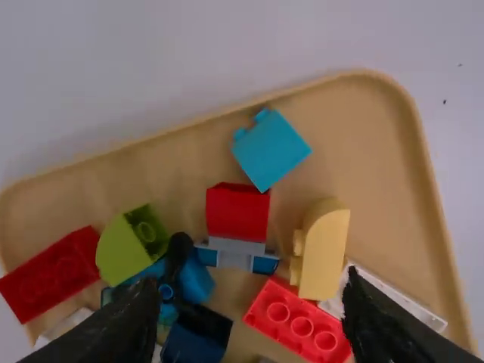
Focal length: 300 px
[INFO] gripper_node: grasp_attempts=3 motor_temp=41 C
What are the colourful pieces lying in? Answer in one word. Tray
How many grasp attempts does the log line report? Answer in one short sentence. The log line reports 3 grasp attempts.
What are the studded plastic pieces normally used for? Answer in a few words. Building toy models
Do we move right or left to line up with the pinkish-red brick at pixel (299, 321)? right
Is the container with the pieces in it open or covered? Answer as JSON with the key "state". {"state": "open"}
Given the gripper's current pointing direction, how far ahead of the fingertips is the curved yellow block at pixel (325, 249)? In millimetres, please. around 47 mm
